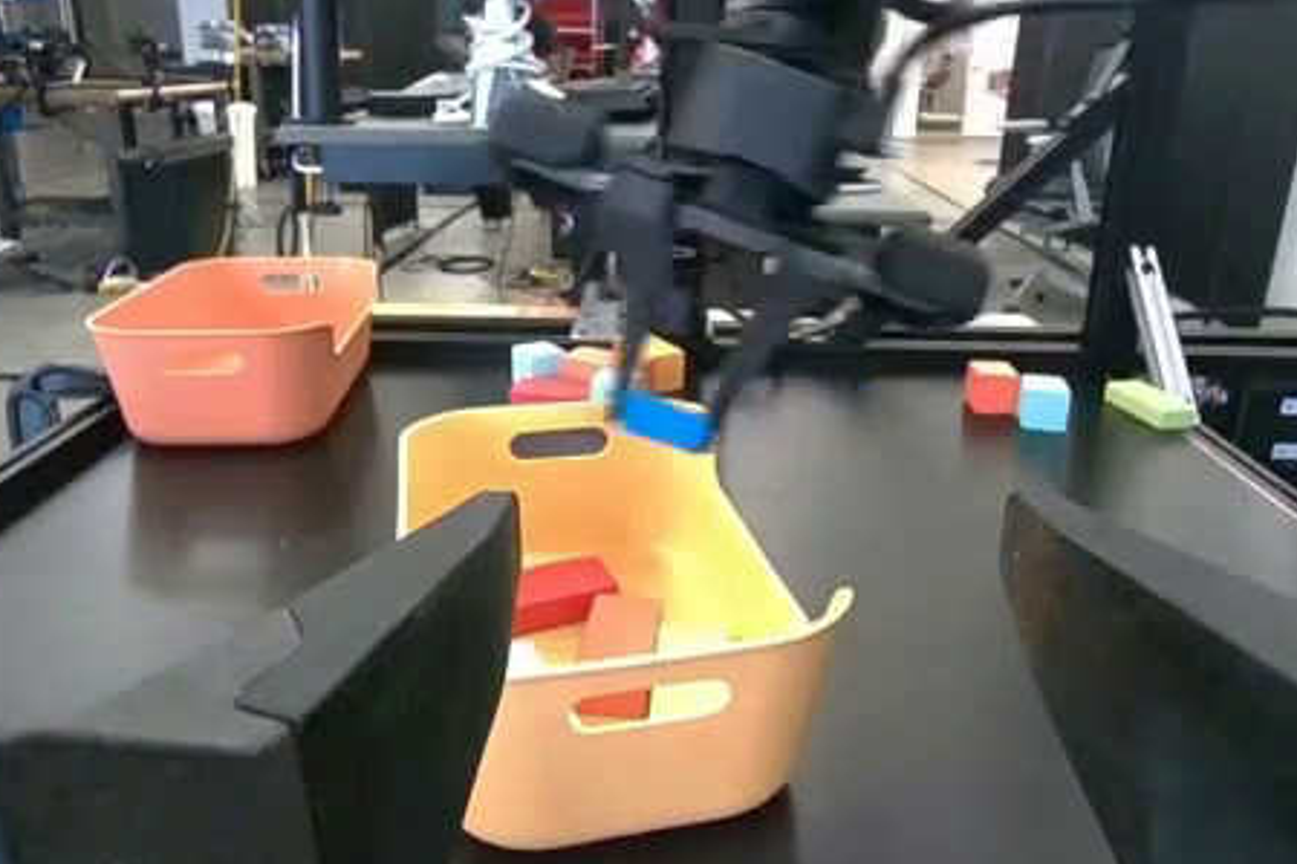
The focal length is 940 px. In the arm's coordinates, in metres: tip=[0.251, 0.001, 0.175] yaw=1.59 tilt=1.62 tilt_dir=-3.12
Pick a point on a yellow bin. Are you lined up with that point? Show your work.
Yellow bin: pixel (587, 778)
Where the gripper would land, going straight down: below the picture
Offset right in the picture ~ -0.034 m
Offset up in the picture ~ 0.127 m
Picture right, in the arm's axes = (cos(yaw), sin(yaw)) = (cos(1.59), sin(1.59)) = (-0.019, 1.000)
Picture up, in the arm's axes = (-sin(yaw), cos(yaw)) = (-1.000, -0.019)
Move = offset right * picture right + offset up * picture up = -0.034 * (-0.019, 1.000) + 0.127 * (-1.000, -0.019) = (-0.126, -0.036) m
New position = tip + move = (0.251, 0.001) + (-0.126, -0.036) = (0.125, -0.035) m
Distance to move = sqrt((-0.126)**2 + (-0.036)**2) = 0.131 m
Lined up (within 0.02 m)? 0.131 >= 0.02, so no
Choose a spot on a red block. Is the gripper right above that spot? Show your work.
Red block: pixel (561, 585)
Where the gripper would land, going straight down: below the picture
Offset right in the picture ~ -0.056 m
Offset up in the picture ~ 0.254 m
Picture right, in the arm's axes = (cos(yaw), sin(yaw)) = (cos(1.59), sin(1.59)) = (-0.019, 1.000)
Picture up, in the arm's axes = (-sin(yaw), cos(yaw)) = (-1.000, -0.019)
Move = offset right * picture right + offset up * picture up = -0.056 * (-0.019, 1.000) + 0.254 * (-1.000, -0.019) = (-0.253, -0.061) m
New position = tip + move = (0.251, 0.001) + (-0.253, -0.061) = (-0.002, -0.060) m
Distance to move = sqrt((-0.253)**2 + (-0.061)**2) = 0.260 m
Lined up (within 0.02 m)? 0.260 >= 0.02, so no
